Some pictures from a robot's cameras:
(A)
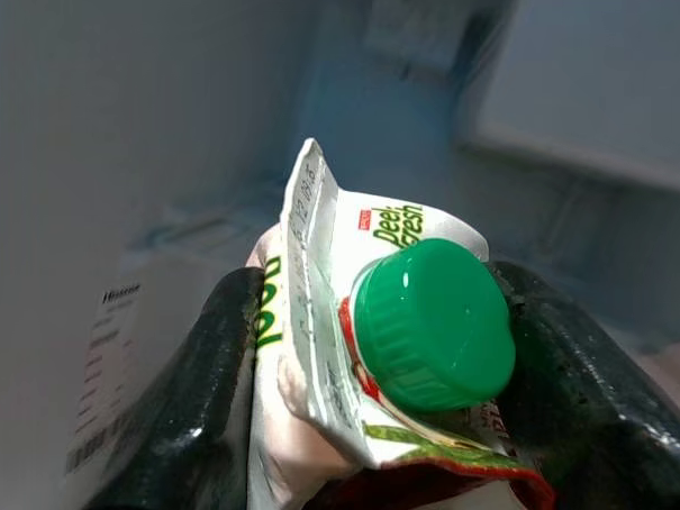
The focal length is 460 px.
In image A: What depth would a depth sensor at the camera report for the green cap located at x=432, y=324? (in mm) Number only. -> 69
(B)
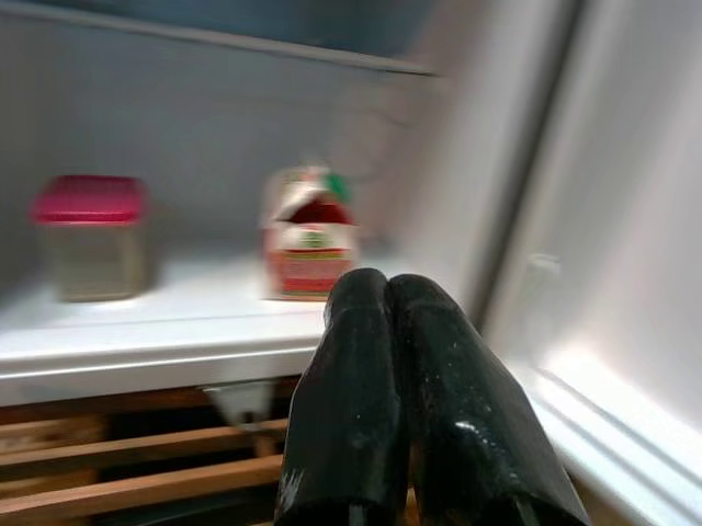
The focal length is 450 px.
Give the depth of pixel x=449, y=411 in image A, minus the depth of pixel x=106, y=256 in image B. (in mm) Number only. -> -240
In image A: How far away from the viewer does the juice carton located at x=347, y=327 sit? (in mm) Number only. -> 77
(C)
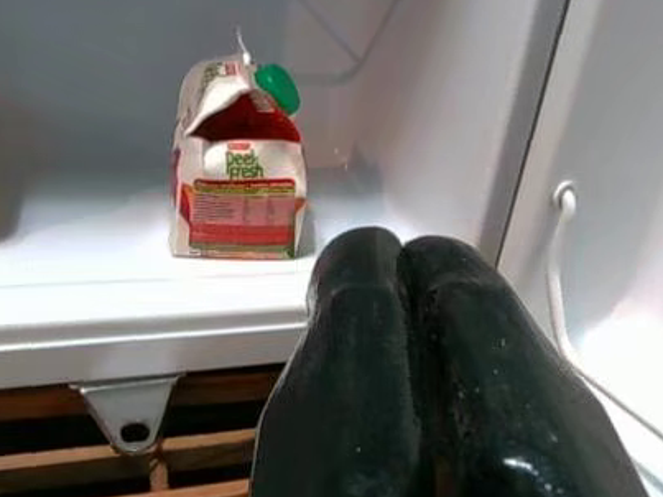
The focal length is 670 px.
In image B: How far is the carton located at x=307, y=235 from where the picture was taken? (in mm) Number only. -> 329
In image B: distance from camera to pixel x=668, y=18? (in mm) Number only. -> 209
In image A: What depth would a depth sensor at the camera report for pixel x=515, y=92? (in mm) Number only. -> 203
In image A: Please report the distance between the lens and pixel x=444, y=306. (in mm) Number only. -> 71
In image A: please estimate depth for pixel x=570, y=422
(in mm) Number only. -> 63
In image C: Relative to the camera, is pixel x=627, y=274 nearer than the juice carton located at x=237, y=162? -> yes
